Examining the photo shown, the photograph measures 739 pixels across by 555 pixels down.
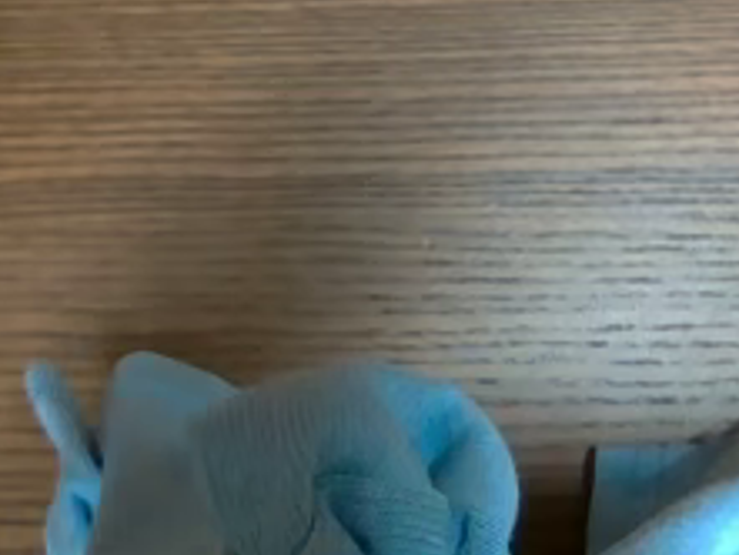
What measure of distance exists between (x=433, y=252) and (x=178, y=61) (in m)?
0.08

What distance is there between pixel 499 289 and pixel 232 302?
64mm

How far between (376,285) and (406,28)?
64 mm

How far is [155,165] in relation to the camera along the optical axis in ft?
0.87

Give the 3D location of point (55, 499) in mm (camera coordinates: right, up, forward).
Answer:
(-73, -52, 259)

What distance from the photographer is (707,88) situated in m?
0.26

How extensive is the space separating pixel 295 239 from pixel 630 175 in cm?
8.2

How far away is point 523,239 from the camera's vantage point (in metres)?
0.26

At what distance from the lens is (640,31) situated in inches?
10.29

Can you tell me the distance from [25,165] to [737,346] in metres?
0.18

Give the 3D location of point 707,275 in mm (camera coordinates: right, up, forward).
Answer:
(81, 0, 255)

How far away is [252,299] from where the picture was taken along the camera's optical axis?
261 mm

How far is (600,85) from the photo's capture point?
0.26m

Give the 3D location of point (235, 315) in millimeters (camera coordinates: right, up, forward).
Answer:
(-31, -9, 261)

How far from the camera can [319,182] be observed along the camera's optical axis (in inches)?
10.34

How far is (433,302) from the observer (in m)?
0.26

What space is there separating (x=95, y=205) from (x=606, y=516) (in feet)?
0.46

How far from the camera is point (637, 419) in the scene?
0.831 ft
